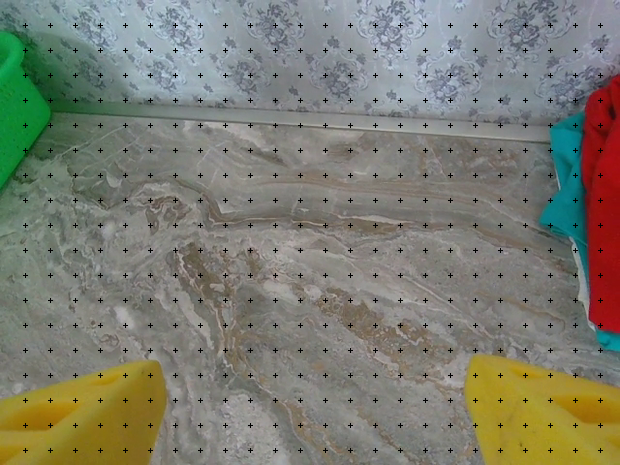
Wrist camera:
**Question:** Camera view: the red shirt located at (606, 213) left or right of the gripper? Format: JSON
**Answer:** {"value": "right"}

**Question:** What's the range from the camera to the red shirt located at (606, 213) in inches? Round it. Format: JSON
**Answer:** {"value_in": 11}

